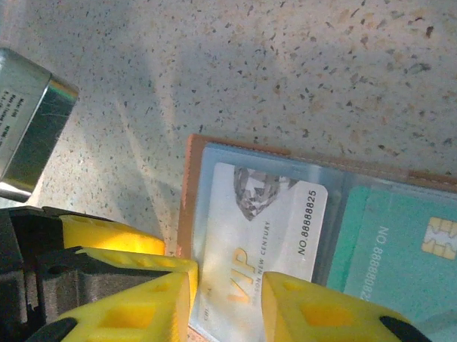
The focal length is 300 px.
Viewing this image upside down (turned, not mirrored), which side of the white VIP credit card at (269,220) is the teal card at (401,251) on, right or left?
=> left
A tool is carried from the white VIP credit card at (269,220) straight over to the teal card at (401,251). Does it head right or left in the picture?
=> right
